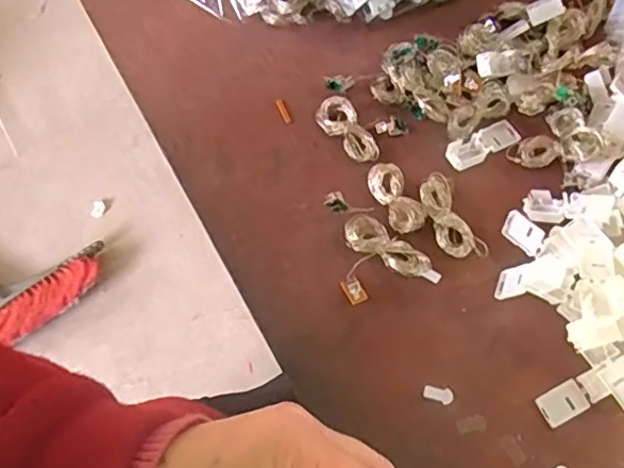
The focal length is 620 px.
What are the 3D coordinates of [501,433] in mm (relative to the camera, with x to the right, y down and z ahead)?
(112, 118, 356)

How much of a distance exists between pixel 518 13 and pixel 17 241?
3.585 ft

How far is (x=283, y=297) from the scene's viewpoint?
1.328ft

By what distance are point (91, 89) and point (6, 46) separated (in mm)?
274

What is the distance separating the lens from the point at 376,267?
40.3cm

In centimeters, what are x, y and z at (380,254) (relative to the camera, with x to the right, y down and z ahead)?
(4.5, 1.4, 40.2)

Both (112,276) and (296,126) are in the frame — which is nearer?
(296,126)

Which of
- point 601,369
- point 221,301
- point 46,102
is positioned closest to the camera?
point 601,369

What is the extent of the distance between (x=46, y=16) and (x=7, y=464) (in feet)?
4.94

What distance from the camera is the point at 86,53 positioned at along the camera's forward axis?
1470 millimetres

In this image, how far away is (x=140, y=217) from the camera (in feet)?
4.16

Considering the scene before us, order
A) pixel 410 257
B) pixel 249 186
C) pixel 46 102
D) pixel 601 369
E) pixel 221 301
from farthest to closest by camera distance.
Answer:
pixel 46 102
pixel 221 301
pixel 249 186
pixel 410 257
pixel 601 369

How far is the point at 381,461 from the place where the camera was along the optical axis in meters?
0.26

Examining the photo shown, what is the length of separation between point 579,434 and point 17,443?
0.29m

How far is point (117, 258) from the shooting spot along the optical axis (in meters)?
1.25

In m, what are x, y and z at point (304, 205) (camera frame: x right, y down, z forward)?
(-0.005, -0.020, 0.435)

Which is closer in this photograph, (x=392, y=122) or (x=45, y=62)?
(x=392, y=122)

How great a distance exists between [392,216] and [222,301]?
800mm

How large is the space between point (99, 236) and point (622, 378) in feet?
3.65

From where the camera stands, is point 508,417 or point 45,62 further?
point 45,62

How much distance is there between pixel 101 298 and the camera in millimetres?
1222

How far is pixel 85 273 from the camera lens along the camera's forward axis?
3.867 feet

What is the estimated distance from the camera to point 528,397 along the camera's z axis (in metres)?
0.36
